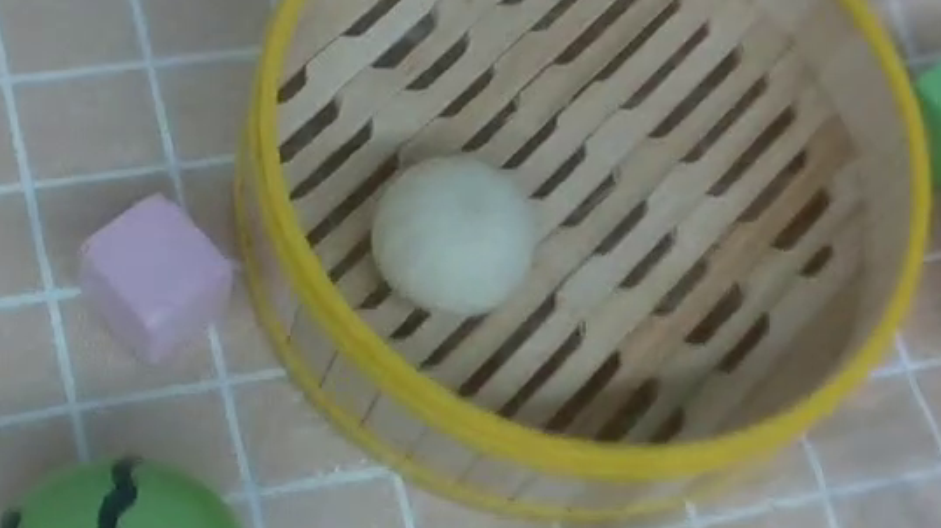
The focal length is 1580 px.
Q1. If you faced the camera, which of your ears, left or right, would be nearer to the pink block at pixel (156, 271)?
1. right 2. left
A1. 1.

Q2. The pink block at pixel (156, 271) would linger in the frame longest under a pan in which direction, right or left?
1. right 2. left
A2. 2.

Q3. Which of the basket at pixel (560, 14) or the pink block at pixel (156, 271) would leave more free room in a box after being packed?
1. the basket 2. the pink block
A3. 2.

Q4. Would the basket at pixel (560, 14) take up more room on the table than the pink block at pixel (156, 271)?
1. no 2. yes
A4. 2.

